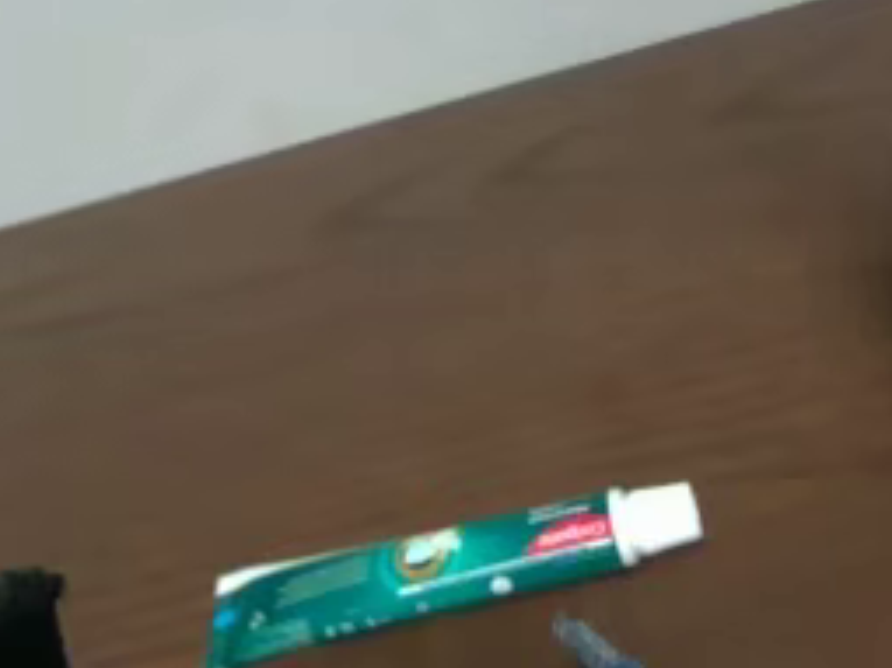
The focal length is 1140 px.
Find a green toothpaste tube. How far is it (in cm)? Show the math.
Position in the image: (316, 599)
Edges: (214, 626), (694, 501)
Size in the image = √((694 - 214)² + (626 - 501)²) = 496 px
Real size ≈ 14.3 cm
Distance from the camera = focal length × real size / size in the image = 1140 × 14.3 / 496 = 32.9 cm
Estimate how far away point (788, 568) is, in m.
0.309
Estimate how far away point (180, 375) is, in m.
0.449
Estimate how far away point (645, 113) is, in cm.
55.9
